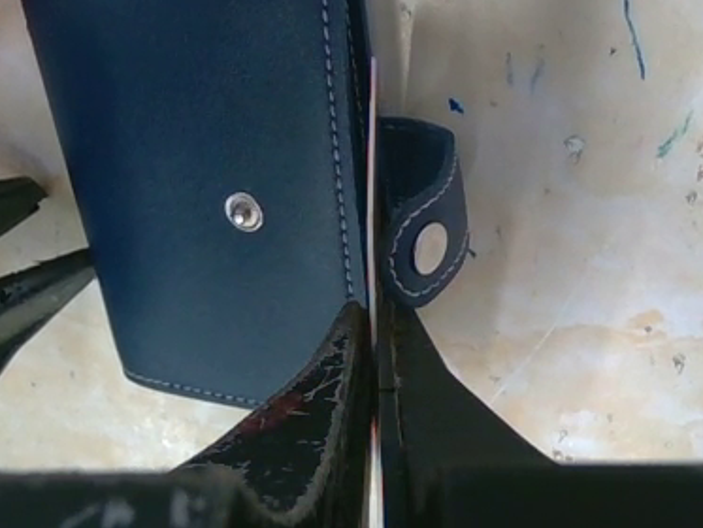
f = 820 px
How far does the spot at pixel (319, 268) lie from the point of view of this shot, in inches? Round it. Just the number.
7
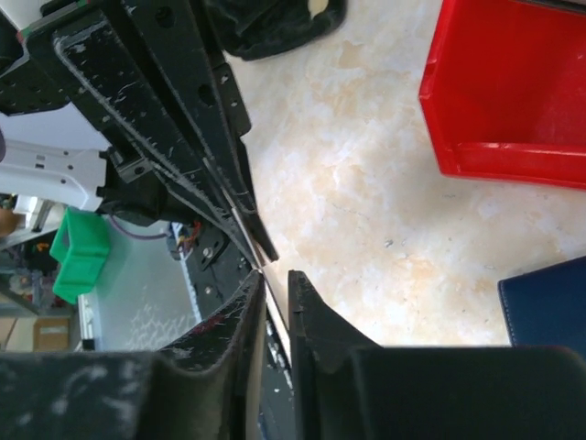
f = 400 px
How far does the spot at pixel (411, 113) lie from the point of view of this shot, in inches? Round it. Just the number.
13
